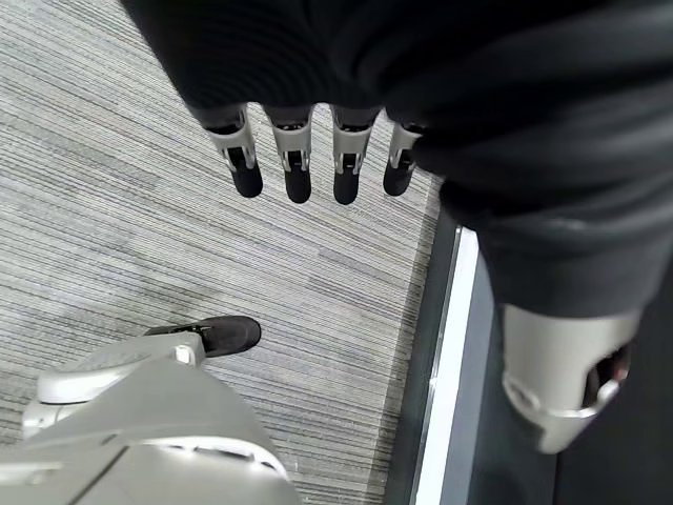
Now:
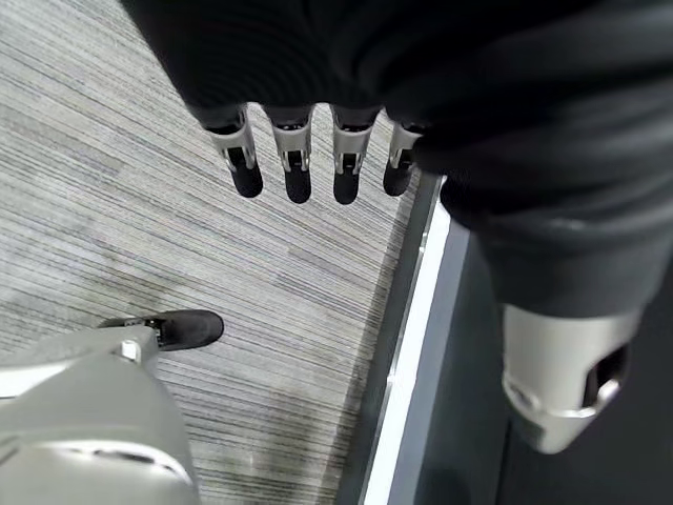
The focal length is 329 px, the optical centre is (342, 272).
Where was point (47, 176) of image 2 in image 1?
[89, 194]
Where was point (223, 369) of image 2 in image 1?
[263, 374]
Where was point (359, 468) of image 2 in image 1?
[405, 471]
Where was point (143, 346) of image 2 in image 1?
[195, 351]
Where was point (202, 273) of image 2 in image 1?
[237, 279]
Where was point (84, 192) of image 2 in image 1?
[124, 207]
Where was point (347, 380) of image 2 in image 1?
[386, 381]
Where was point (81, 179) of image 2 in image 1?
[120, 195]
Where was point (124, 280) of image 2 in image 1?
[165, 290]
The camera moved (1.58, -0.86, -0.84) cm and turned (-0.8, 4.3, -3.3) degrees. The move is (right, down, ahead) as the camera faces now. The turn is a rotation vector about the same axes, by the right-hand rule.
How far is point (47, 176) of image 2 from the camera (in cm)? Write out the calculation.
In image 1: (89, 194)
Lens distortion: small
Corrected for the turn = (89, 194) rotated by (0.8, -4.3, 3.3) degrees = (52, 168)
Shift in y = 168 - 176 = -8 px, too small to triangulate
Estimated depth ~ 50.2 cm
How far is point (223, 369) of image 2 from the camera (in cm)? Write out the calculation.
In image 1: (263, 374)
Lens distortion: small
Corrected for the turn = (263, 374) rotated by (0.8, -4.3, 3.3) degrees = (231, 366)
Shift in x = 231 - 223 = 8 px, too small to triangulate
Estimated depth ~ 60.0 cm
